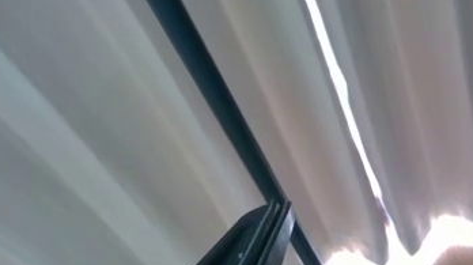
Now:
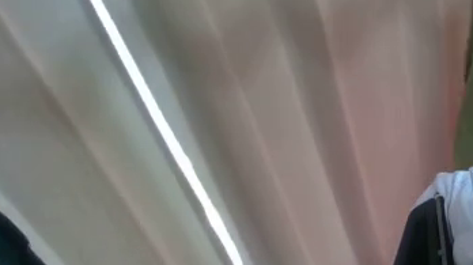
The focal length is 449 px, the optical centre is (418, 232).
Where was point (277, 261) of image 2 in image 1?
[387, 106]
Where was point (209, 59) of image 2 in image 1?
out of view
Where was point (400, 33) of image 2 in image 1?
out of view
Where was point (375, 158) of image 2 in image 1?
out of view
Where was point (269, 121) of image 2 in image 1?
out of view
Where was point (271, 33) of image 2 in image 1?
out of view
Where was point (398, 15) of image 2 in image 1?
out of view
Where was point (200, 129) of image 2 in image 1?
out of view
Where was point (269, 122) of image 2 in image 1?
out of view
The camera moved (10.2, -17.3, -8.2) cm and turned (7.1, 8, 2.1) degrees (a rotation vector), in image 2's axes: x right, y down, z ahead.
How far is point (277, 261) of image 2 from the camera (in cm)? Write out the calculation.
Match in image 1: (387, 106)
Lens distortion: small
Without the rotation = (387, 106) rotated by (-7.1, -8, -2.1) degrees = (321, 165)
Disparity in y = 165 - 261 = -96 px
Pixels from centre = 165 - 232 = -67 px
Depth = (focal length * move down - pixels from centre * move ahead) / disparity = (449 * (-17.3) - (-67) * (-8.2)) / (-96) = (-7767.7 - 549.4) / (-96) = -8317.1 / (-96) = 86.6 cm
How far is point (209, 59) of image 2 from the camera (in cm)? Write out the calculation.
Match in image 1: out of view, so can't triangulate
Depth ~ 60.8 cm
